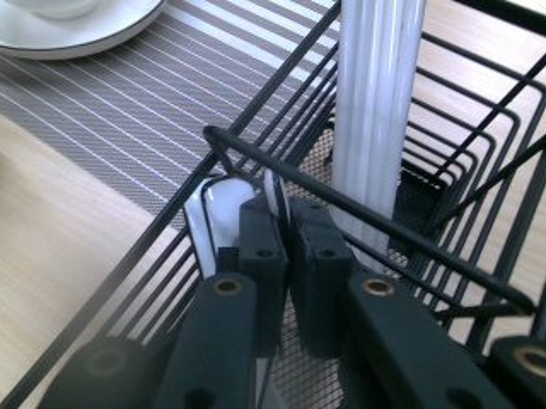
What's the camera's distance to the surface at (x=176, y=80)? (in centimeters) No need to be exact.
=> 28 cm
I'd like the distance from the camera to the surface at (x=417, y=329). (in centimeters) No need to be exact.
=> 6 cm
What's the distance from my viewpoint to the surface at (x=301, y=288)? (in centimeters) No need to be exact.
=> 8 cm
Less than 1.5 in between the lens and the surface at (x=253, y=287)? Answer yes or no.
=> no
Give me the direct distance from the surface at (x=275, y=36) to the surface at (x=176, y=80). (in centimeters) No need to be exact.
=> 9 cm
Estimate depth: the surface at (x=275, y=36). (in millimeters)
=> 309 mm
